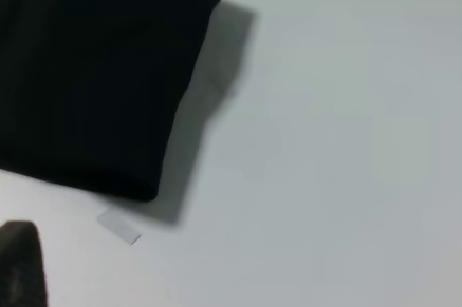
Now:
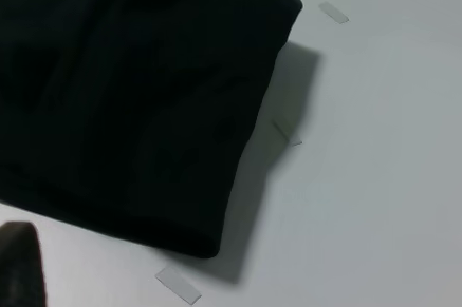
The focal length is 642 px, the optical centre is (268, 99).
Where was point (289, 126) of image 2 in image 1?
[224, 80]
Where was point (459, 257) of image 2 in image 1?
[379, 196]
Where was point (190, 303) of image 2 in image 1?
[130, 243]
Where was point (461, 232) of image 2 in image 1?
[382, 173]
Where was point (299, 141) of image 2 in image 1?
[235, 94]
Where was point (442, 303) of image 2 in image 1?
[363, 236]
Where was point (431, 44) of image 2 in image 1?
[360, 4]
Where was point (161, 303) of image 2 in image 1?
[102, 243]
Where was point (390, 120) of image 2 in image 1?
[320, 74]
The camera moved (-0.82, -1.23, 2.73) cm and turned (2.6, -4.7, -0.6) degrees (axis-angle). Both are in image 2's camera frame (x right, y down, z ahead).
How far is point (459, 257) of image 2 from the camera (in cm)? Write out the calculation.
Match in image 1: (379, 196)
Lens distortion: small
With the camera's turn undone = (379, 196) rotated by (-2.6, 4.7, 0.6) degrees = (434, 230)
Parallax in y = 230 - 257 = -27 px
Pixels from centre = 230 - 99 = 131 px
Depth = (focal length * move down - pixels from centre * move ahead) / parallax = (642 * (-1.23) - 131 * 2.73) / (-27) = (-789.66 - 357.63) / (-27) = -1147.29 / (-27) = 42.5 cm
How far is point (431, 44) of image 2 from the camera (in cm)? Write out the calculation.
Match in image 1: (360, 4)
Lens distortion: small
With the camera's turn undone = (360, 4) rotated by (-2.6, 4.7, 0.6) degrees = (415, 34)
Parallax in x = 415 - 431 = -16 px
Pixels from centre = 415 - 268 = 147 px
Depth = (focal length * move right - pixels from centre * move ahead) / parallax = (642 * (-0.82) - 147 * 2.73) / (-16) = (-526.44 - 401.31) / (-16) = -927.75 / (-16) = 58.0 cm
